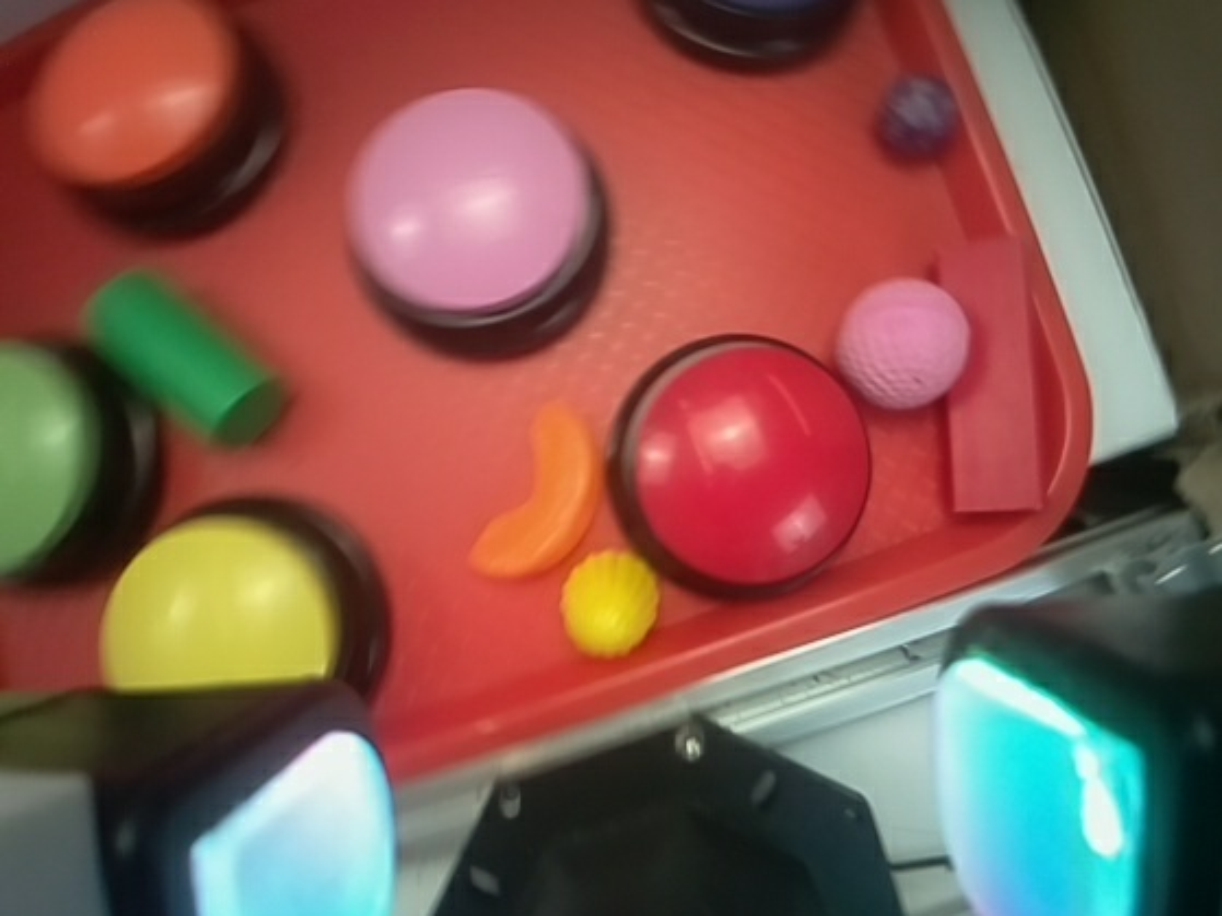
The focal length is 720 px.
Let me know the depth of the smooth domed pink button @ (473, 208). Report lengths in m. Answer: 0.216 m
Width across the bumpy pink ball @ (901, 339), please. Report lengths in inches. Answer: 1.6 in
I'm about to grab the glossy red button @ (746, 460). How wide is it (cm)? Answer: 8.1 cm
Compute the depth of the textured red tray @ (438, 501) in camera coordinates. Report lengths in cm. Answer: 24.4 cm
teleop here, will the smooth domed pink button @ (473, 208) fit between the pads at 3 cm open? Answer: no
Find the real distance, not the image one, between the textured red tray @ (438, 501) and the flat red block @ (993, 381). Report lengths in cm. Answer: 19.0 cm
